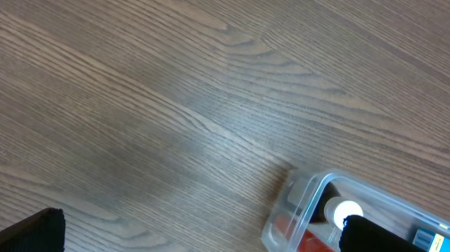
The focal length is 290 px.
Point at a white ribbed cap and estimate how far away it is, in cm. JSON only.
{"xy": [340, 207], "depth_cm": 27.4}
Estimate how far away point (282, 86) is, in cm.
38.8
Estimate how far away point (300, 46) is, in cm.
39.2
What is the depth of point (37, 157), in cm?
35.1
